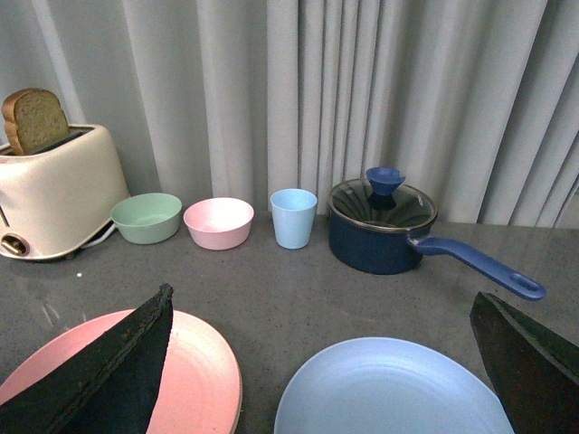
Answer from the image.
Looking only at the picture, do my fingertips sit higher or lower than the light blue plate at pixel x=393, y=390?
Higher

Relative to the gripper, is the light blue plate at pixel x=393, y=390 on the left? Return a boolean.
False

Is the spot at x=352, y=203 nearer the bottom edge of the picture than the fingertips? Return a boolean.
False

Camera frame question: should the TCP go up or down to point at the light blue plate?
down

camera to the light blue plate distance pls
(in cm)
37.4

